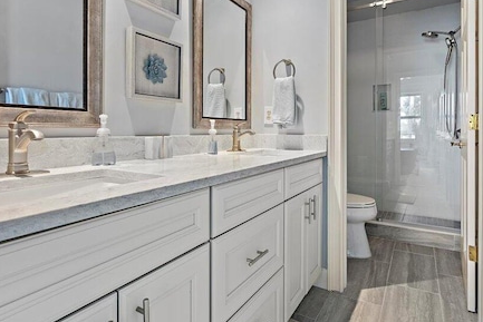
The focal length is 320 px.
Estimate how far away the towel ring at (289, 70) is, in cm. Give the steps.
Opposite edges: (272, 70), (296, 70)
Actual size ~ 15.5 cm
Apparent size = 296 - 272 = 24 px
Distance = focal length * actual size / apparent size = 320 * 15.5 / 24 = 206.7 cm
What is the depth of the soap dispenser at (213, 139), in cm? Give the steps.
Opposite edges: (213, 119), (213, 154)
Actual size ~ 19.3 cm
Apparent size = 154 - 119 = 35 px
Distance = focal length * actual size / apparent size = 320 * 19.3 / 35 = 176.5 cm
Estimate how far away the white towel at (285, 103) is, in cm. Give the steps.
Opposite edges: (284, 76), (284, 125)
Actual size ~ 31.2 cm
Apparent size = 125 - 76 = 49 px
Distance = focal length * actual size / apparent size = 320 * 31.2 / 49 = 203.8 cm
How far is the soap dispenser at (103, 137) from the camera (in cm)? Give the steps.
Opposite edges: (104, 113), (103, 165)
Actual size ~ 19.3 cm
Apparent size = sqrt((104 - 103)**2 + (165 - 113)**2) = 52 px
Distance = focal length * actual size / apparent size = 320 * 19.3 / 52 = 118.8 cm
